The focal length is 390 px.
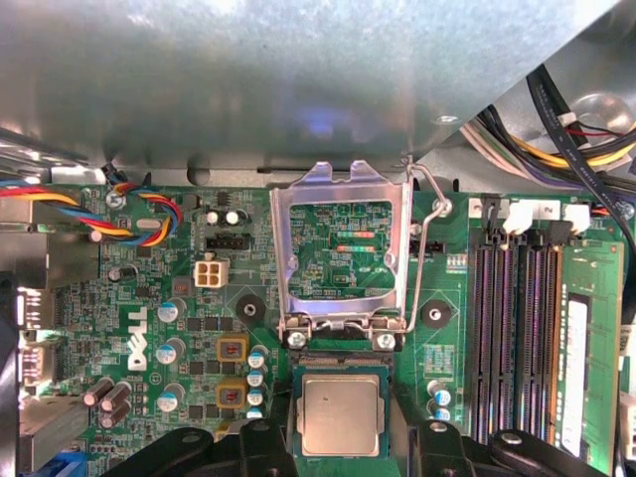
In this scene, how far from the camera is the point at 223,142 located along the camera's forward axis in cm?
12.0

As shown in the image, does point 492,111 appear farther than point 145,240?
Yes

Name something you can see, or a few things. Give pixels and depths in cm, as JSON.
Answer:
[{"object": "dark motherboard socket", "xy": [294, 397], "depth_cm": 14.5}, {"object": "cpu", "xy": [341, 414], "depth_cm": 14.9}, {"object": "case wall", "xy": [298, 79], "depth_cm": 6.9}]

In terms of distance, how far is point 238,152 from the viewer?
132 mm

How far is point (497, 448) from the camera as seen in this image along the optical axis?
10.2 cm

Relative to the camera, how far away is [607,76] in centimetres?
16.7

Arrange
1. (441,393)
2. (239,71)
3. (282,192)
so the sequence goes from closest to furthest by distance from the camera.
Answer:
1. (239,71)
2. (282,192)
3. (441,393)

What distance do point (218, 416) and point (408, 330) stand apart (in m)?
0.085

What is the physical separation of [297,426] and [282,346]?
0.100ft

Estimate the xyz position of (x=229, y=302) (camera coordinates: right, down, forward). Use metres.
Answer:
(-0.036, 0.024, 0.160)

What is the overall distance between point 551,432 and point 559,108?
131 millimetres

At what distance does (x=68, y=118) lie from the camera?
9.7cm

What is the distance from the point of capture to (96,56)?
6.1 cm

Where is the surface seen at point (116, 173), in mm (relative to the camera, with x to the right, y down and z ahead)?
(-80, -28, 155)

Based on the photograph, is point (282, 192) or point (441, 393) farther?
point (441, 393)

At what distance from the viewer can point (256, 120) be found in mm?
96

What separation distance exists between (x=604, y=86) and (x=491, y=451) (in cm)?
15.9

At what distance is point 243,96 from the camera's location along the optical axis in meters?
0.079
